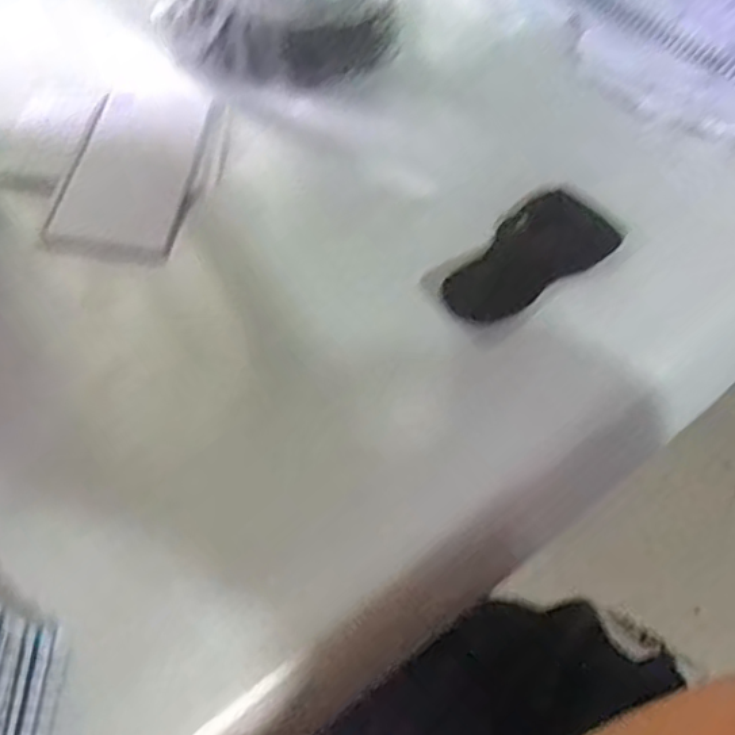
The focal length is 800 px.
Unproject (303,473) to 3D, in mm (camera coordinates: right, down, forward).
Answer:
(-35, 57, 446)

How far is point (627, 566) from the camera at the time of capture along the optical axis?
50.40 inches

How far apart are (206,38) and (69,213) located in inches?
5.86

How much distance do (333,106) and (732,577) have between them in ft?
3.474

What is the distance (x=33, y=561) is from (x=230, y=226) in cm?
21.9

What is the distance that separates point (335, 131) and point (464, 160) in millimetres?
90

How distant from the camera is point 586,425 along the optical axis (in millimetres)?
427

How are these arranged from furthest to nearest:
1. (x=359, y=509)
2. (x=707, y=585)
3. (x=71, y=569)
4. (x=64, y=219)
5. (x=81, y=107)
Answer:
(x=707, y=585) > (x=81, y=107) > (x=64, y=219) > (x=359, y=509) > (x=71, y=569)

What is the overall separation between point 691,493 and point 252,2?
3.427ft

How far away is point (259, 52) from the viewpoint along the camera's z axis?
510mm

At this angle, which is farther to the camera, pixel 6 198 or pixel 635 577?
pixel 635 577

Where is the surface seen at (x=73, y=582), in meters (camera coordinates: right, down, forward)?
(-0.136, 0.099, 0.379)

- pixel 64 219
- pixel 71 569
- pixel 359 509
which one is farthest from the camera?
pixel 64 219

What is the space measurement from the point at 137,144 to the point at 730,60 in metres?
0.423

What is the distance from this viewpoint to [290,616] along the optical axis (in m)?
0.426

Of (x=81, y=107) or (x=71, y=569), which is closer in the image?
(x=71, y=569)

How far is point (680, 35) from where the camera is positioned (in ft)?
1.854

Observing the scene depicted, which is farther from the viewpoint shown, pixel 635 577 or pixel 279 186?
pixel 635 577

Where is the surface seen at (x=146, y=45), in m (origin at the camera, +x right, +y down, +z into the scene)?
(-0.159, -0.232, 0.560)

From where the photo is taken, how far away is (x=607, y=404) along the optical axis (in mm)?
425

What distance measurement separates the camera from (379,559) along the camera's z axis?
0.439 meters

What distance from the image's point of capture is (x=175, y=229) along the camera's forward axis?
487 mm

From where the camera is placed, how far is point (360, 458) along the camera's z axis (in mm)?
444
